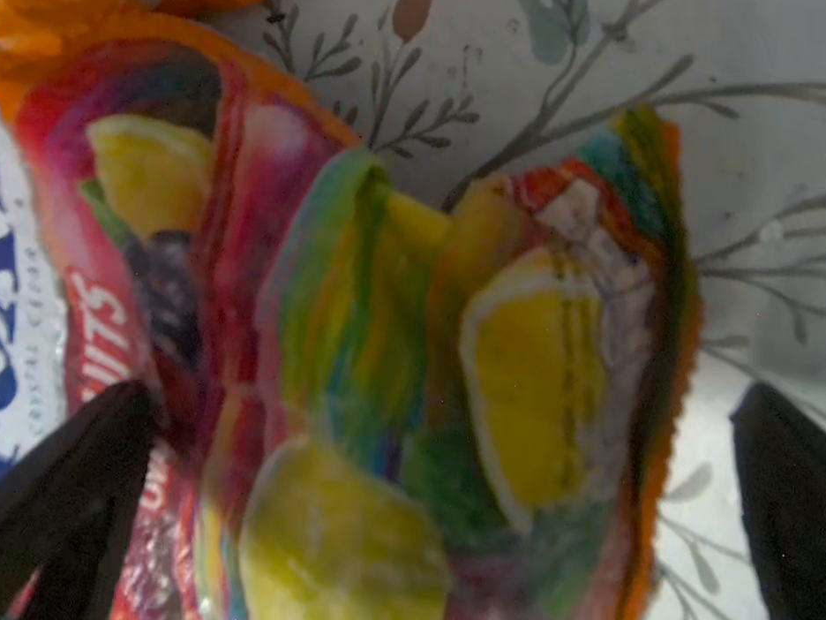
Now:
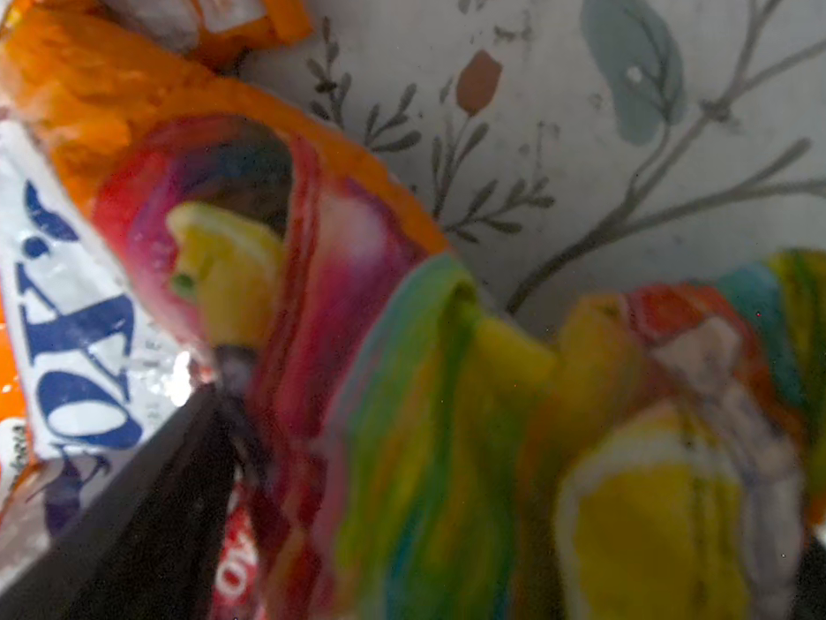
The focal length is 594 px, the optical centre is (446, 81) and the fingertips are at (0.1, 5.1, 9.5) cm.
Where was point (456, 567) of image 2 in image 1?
[379, 383]
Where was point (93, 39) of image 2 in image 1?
out of view
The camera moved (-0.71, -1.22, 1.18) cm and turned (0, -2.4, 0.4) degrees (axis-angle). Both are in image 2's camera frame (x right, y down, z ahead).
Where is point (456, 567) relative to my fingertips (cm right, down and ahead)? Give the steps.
In image 1: (379, 383)
Lens distortion: small
With the camera's turn undone = (379, 383) rotated by (0, 2.4, -0.4) degrees = (406, 382)
Disparity in y = 382 − 567 = -185 px
Pixels from centre = 382 − 81 = 301 px
Depth = (focal length × move down − pixels from centre × move ahead) / disparity = (594 × (-1.22) − 301 × 1.18) / (-185) = (-724.68 − 355.18) / (-185) = -1079.86 / (-185) = 5.8 cm
Right of the camera ≈ 0.1 cm
Down from the camera ≈ 4.5 cm
Offset = (right, down, depth) − fingertips = (0.1, 4.5, 5.8) − (0.1, 5.1, 9.5) = (0.0, -0.6, -3.7) cm
Between the fingers? no
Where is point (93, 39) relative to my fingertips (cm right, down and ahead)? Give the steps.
In image 1: out of view, so can't triangulate
Estimated depth ≈ 8.5 cm
Right of the camera = (x − centre x) × depth / focal length = (93 − 446) × 8.5 / 594 = -5.1 cm
Down from the camera = (y − centre y) × depth / focal length = (39 − 81) × 8.5 / 594 = -0.6 cm
Offset = (right, down, depth) − fingertips = (-5.1, -0.6, 8.5) − (0.1, 5.1, 9.5) = (-5.2, -5.7, -1.0) cm
Between the fingers? no
